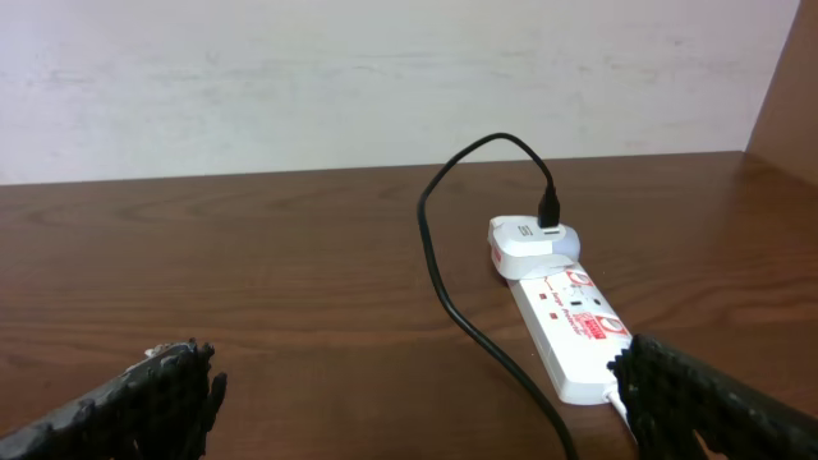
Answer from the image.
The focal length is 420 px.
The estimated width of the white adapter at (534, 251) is 50 mm.
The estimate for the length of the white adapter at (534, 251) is 70 mm.
